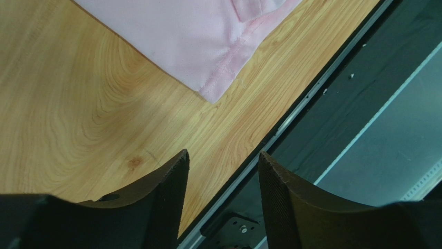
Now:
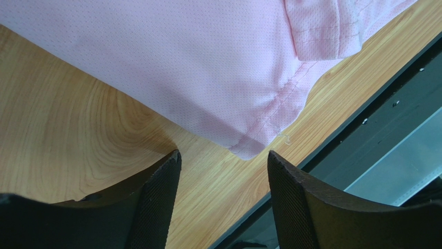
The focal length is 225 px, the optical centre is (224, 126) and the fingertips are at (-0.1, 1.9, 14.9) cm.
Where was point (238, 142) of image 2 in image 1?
[204, 84]
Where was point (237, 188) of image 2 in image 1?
[217, 144]
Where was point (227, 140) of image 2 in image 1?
[196, 83]
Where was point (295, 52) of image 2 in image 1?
[238, 17]
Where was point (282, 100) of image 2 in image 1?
[234, 52]
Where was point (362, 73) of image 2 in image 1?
[307, 44]
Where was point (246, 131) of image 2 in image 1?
[209, 75]
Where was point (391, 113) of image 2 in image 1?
[350, 85]
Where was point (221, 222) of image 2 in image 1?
[208, 183]
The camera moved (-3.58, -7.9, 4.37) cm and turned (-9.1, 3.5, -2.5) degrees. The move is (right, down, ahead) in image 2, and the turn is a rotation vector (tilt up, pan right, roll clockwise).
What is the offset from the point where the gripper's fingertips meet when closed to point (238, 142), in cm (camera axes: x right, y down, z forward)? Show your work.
Match in image 1: (204, 84)
Lens distortion: small
With the camera's turn undone = (204, 84) rotated by (9.1, -3.5, 2.5) degrees = (192, 44)
Shift in y = 44 - 142 = -98 px
Pixels from centre = 44 - 126 = -82 px
Depth = (focal length · move down - pixels from centre · move ahead) / shift = (225 · (-7.9) - (-82) · 4.37) / (-98) = (-1777.5 - (-358.34)) / (-98) = -1419.16 / (-98) = 14.5 cm
Right of the camera = (x - centre x) · depth / focal length = (238 - 224) · 14.5 / 225 = 0.9 cm
Down from the camera = (y - centre y) · depth / focal length = (142 - 126) · 14.5 / 225 = 1.0 cm
From the fingertips = (right, down, depth) - fingertips = (0.9, 1.0, 14.5) - (-0.1, 1.9, 14.9) = (1.0, -0.9, -0.4) cm
Is that point where the fingertips would close? yes
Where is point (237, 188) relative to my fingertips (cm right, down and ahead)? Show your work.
Match in image 1: (217, 144)
Lens distortion: small
With the camera's turn undone = (217, 144) rotated by (9.1, -3.5, 2.5) degrees = (203, 108)
Shift in y = 108 - 188 = -80 px
Pixels from centre = 108 - 126 = -18 px
Depth = (focal length · move down - pixels from centre · move ahead) / shift = (225 · (-7.9) - (-18) · 4.37) / (-80) = (-1777.5 - (-78.66)) / (-80) = -1698.84 / (-80) = 21.2 cm
Right of the camera = (x - centre x) · depth / focal length = (237 - 224) · 21.2 / 225 = 1.2 cm
Down from the camera = (y - centre y) · depth / focal length = (188 - 126) · 21.2 / 225 = 5.8 cm
From the fingertips = (right, down, depth) - fingertips = (1.2, 5.8, 21.2) - (-0.1, 1.9, 14.9) = (1.3, 3.9, 6.3) cm
Is that point where the fingertips would close? no
